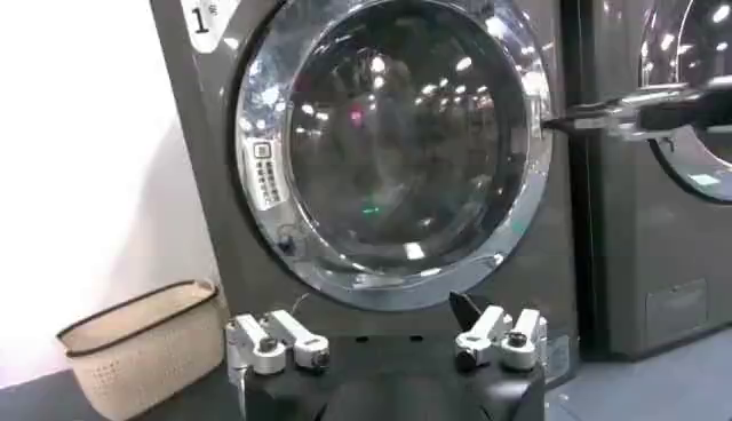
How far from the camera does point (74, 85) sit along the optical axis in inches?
47.27

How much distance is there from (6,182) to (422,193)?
1.298 metres

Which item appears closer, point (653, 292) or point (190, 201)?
point (653, 292)

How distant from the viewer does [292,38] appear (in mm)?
555

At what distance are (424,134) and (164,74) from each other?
1.081 meters

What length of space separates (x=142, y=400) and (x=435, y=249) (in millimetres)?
811

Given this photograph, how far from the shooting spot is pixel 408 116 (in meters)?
0.662

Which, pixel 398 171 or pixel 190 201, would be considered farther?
pixel 190 201

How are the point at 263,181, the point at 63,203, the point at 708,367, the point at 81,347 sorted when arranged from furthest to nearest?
the point at 63,203, the point at 81,347, the point at 708,367, the point at 263,181

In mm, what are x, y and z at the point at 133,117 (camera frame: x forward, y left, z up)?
(1272, 794, 333)

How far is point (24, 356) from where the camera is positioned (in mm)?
1220

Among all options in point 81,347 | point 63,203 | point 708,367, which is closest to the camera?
point 708,367

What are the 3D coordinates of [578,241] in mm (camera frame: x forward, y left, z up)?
(835, -469, -59)

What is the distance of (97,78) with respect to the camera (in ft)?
4.011

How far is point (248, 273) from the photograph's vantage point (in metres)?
0.600

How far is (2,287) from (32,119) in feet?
1.752

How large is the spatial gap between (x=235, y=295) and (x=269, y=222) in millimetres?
134

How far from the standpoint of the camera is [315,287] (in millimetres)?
612

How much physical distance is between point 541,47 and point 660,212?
1.445 feet

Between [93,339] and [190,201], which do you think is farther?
[190,201]

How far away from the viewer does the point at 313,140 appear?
628mm

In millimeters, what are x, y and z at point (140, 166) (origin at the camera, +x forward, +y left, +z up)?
(1295, 783, 169)

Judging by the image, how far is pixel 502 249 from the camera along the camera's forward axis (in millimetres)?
662
